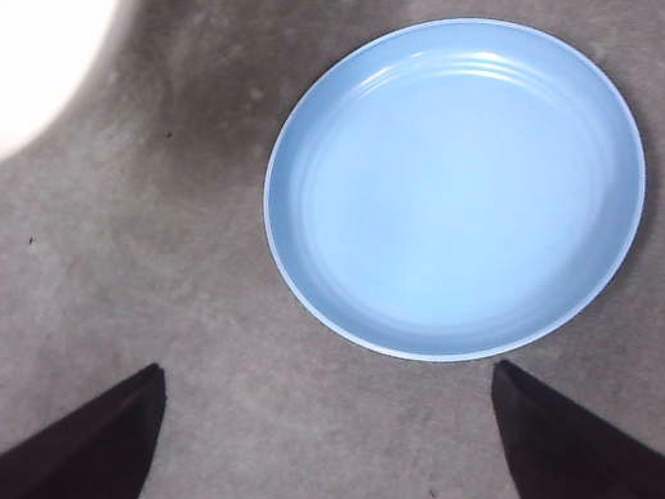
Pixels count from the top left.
Q: Checking: how far is pixel (596,440) from my camera right now? A rough figure will do.
A: It's roughly 9 centimeters from the lens.
Q: Would you say pixel (184,316) lies more than 20 centimeters from where the camera is?
A: Yes
Q: From the camera's point of view, how much farther is pixel (221,196) than pixel (623,435)? A rough figure will do.
A: Depth difference is 28 centimeters.
